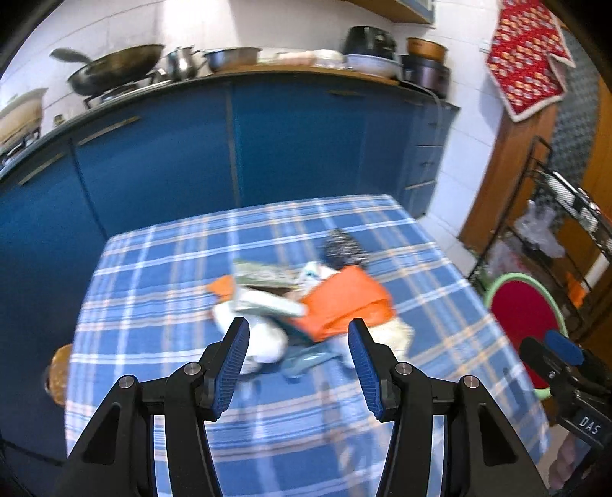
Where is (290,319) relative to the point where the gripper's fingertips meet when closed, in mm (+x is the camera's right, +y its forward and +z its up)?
(-9, 80, -18)

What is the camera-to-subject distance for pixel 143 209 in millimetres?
473

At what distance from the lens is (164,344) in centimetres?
21.5

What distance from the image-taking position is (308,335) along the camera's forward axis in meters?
0.203

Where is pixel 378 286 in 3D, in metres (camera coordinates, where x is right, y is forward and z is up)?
(0.078, 0.228, -0.025)

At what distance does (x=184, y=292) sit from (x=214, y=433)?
6.80 inches

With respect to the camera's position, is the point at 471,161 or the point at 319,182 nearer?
the point at 319,182

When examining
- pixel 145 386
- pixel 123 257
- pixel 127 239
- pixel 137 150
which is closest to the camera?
pixel 145 386

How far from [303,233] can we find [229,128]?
0.349 m

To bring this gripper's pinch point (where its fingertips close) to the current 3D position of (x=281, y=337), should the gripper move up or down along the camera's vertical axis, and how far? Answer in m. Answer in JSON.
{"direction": "down", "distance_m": 0.029}

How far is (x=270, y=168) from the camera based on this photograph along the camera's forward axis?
0.620 metres

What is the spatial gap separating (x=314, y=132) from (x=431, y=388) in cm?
69.5

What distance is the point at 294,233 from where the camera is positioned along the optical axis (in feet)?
1.159

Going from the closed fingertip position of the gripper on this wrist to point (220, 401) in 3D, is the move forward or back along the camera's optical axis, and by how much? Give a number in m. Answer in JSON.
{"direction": "back", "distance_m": 0.062}

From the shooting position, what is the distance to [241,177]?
1.931 feet

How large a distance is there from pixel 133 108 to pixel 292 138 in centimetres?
42.4

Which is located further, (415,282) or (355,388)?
(415,282)

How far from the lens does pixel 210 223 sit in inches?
14.51

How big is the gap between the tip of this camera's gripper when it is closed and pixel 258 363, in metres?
0.085

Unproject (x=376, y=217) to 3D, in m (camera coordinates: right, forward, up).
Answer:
(0.133, 0.393, 0.077)

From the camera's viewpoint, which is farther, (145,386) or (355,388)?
(355,388)

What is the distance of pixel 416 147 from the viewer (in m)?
0.938

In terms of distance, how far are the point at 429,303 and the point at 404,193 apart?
3.311 ft

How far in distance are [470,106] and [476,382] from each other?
1.462 meters

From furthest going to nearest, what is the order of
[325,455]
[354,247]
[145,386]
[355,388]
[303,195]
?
1. [303,195]
2. [354,247]
3. [355,388]
4. [325,455]
5. [145,386]

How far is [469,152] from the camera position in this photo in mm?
982

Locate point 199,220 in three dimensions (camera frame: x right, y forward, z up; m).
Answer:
(-0.173, 0.375, 0.071)
